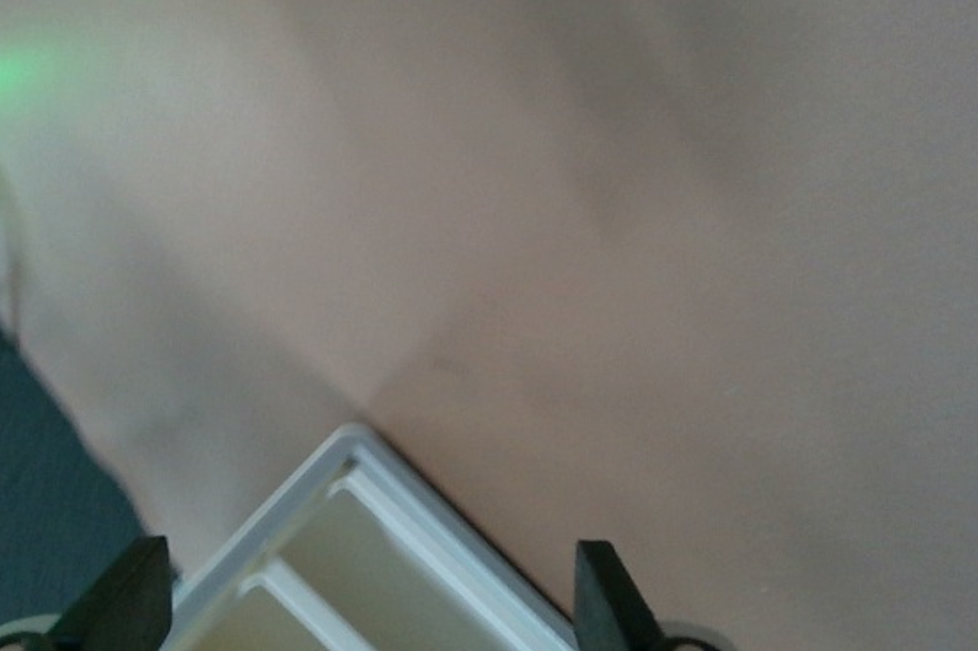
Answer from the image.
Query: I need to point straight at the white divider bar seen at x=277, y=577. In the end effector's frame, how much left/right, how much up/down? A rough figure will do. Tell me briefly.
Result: Go 5 centimetres to the left and 7 centimetres down.
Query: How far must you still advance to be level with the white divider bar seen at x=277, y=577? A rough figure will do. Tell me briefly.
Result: 14 centimetres.
